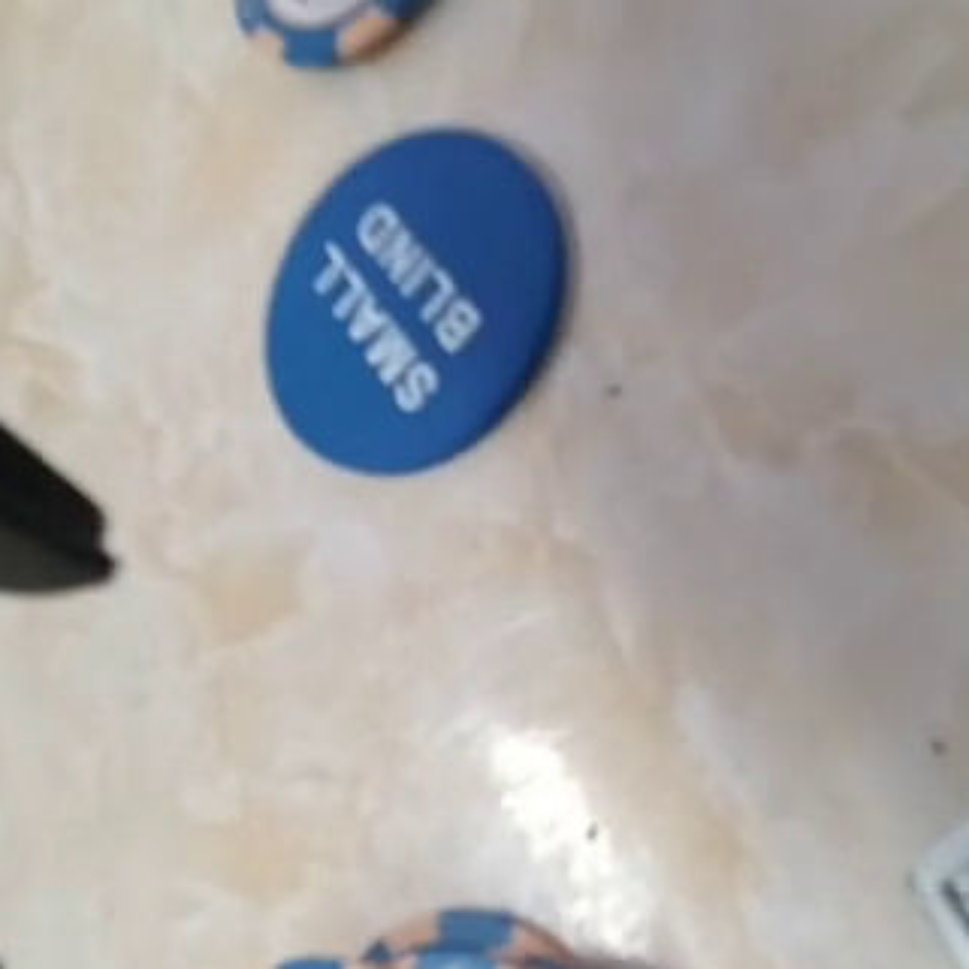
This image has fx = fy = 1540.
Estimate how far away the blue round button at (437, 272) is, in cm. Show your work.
Real span ≈ 4.8 cm
Endpoints: (317, 452), (515, 156)
Apparent span = √((515 - 317)² + (452 - 156)²) = 356 px
Distance from the camera = focal length · real span / apparent span = 1540 · 4.8 / 356 = 20.8 cm
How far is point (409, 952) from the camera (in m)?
0.17
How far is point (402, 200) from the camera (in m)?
0.21
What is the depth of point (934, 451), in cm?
16.3
